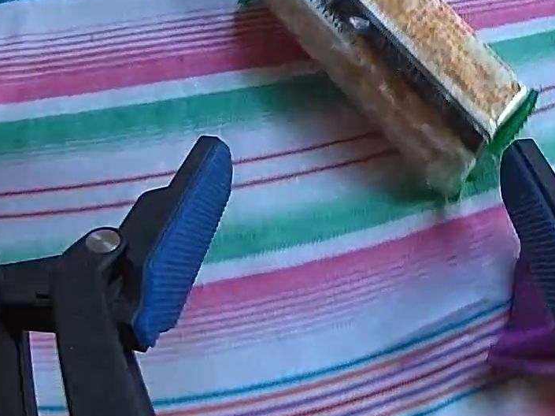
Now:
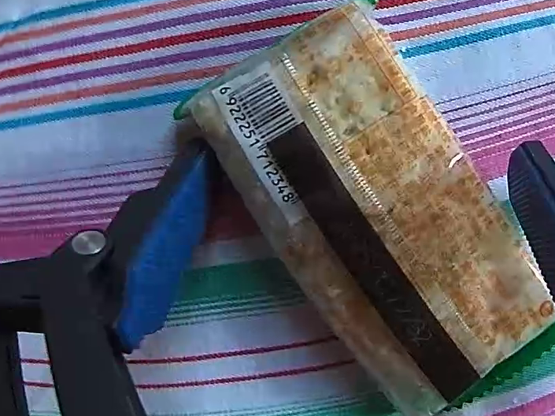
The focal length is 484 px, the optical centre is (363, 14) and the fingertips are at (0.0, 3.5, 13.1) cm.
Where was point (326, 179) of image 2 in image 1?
[364, 8]
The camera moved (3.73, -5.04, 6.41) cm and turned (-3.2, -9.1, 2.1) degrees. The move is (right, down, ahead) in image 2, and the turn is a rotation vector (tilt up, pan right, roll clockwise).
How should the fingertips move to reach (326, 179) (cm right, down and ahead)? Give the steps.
Same point in image 1: (364, 8)
Lens distortion: small
Without the rotation = (364, 8) rotated by (3.2, 9.1, -2.1) degrees = (441, -21)
Shift in y = -21 - 179 = -200 px
Pixels from centre = -21 - 14 = -35 px
Depth = (focal length * move down - pixels from centre * move ahead) / shift = (484 * (-5.04) - (-35) * 6.41) / (-200) = (-2439.36 - (-224.35)) / (-200) = -2215.01 / (-200) = 11.1 cm
Right of the camera ~ -0.9 cm
Down from the camera ~ 4.0 cm
From the fingertips = (right, down, depth) - fingertips = (-0.9, 4.0, 11.1) - (0.0, 3.5, 13.1) = (-0.9, 0.5, -2.0) cm
Between the fingers? yes
